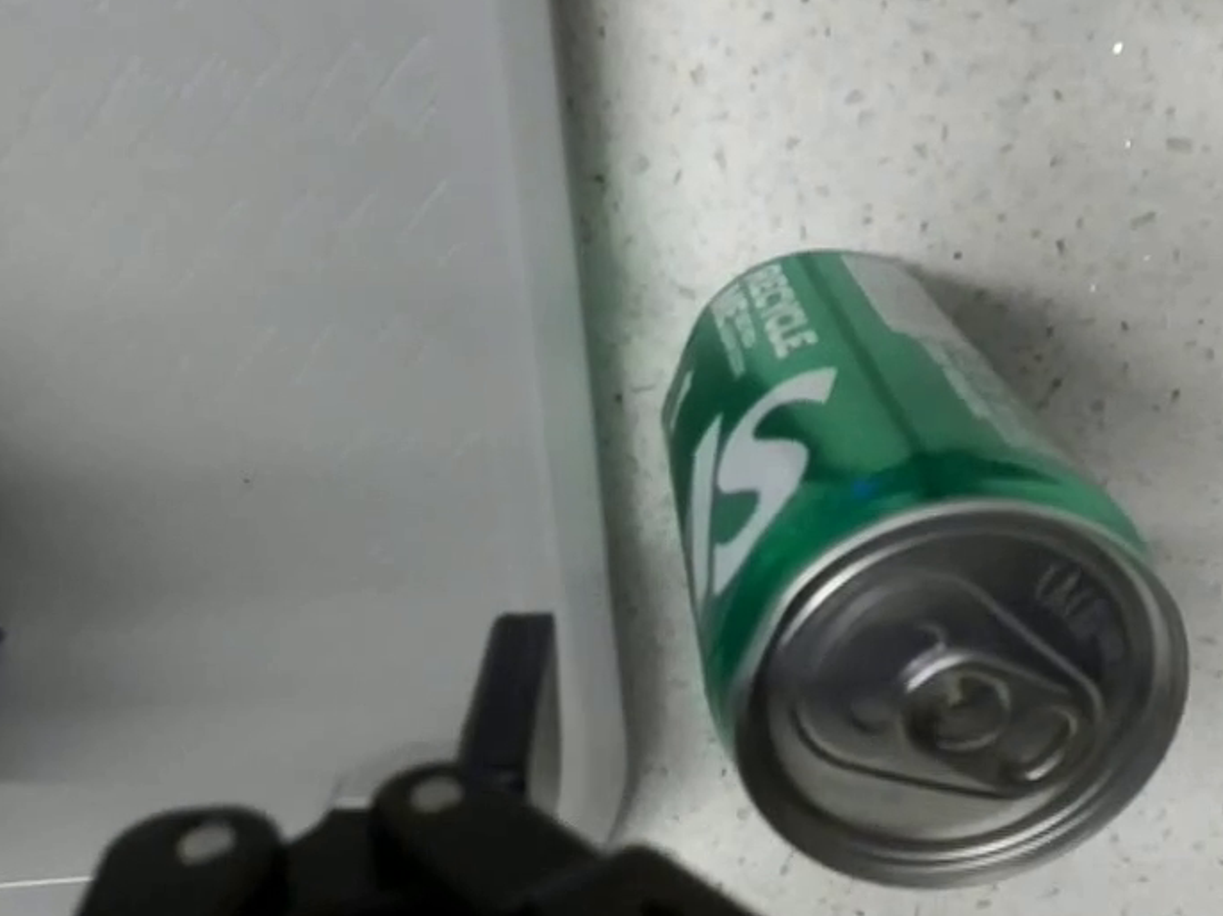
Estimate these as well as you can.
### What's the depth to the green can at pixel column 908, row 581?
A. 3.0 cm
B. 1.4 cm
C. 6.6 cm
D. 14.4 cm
D.

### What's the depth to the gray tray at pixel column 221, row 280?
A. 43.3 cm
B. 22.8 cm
B.

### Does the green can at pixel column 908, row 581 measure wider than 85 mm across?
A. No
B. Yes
A.

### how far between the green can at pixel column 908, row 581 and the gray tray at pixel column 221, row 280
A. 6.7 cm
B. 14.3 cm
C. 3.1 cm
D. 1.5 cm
B.

